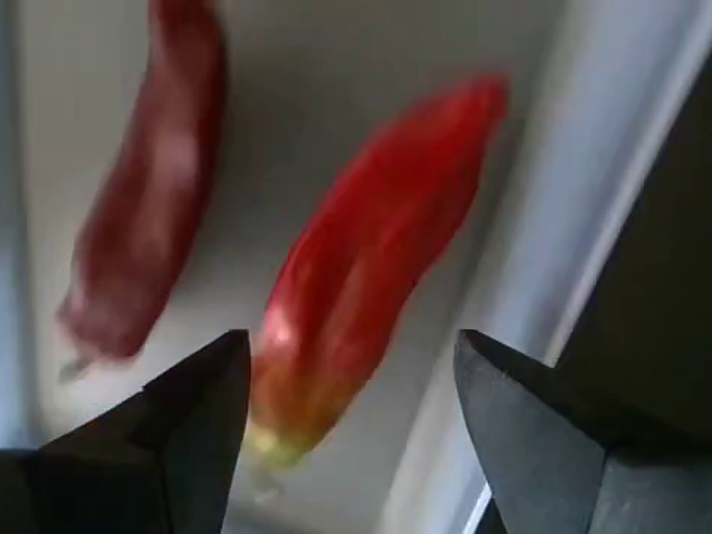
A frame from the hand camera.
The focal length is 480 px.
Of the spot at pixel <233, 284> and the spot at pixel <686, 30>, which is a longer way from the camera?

The spot at pixel <233, 284>.

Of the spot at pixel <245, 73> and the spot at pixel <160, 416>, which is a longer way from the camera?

The spot at pixel <245, 73>.

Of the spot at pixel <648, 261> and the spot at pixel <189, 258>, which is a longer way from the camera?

The spot at pixel <189, 258>.

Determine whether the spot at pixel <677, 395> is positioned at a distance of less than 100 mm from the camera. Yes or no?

No.

